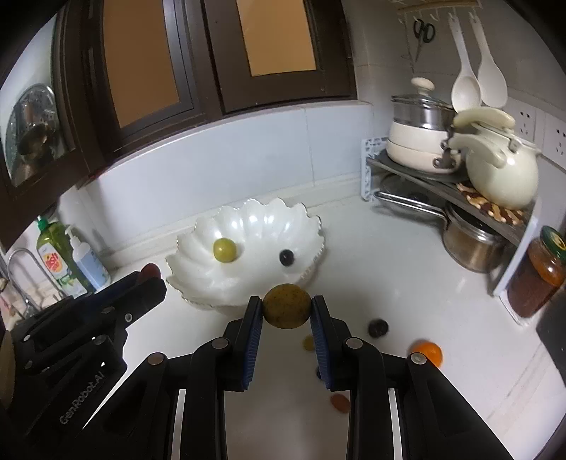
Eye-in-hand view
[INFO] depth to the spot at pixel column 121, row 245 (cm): 46
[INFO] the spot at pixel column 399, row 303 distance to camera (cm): 30
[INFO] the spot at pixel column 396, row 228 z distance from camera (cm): 44
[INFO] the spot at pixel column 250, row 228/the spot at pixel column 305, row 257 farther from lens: spot at pixel column 250, row 228
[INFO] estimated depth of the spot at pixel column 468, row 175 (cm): 28
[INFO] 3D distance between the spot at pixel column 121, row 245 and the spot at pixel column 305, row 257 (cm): 49
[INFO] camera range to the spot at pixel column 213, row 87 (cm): 39
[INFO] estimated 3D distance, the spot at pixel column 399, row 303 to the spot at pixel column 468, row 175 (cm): 27
